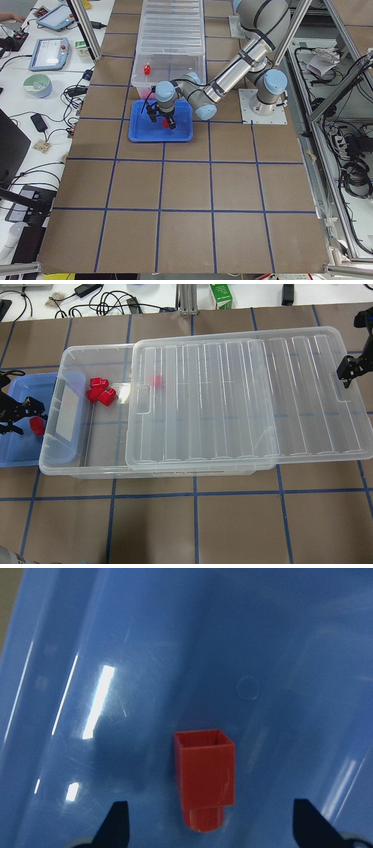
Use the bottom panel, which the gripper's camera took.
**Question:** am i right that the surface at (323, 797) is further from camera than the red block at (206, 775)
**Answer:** yes

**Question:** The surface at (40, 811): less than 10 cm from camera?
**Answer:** no

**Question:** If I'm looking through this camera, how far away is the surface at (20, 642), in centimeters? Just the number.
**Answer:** 12.6

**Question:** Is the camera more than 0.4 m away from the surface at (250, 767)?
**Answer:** no

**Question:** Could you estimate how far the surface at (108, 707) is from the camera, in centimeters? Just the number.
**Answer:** 16.4

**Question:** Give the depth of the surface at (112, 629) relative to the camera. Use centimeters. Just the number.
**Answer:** 15.6

